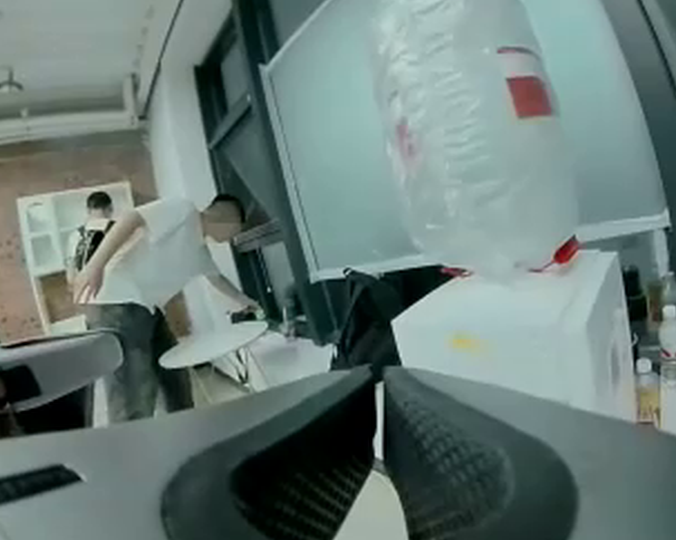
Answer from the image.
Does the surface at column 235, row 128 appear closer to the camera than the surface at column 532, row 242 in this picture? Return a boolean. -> False
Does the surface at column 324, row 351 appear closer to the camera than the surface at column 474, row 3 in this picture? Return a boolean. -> False
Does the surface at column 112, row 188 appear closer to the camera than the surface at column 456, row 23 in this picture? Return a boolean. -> False
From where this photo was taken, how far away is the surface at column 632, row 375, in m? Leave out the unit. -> 0.537
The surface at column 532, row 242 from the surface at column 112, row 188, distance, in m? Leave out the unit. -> 3.829
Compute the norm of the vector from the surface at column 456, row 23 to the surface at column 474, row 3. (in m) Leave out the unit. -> 0.041
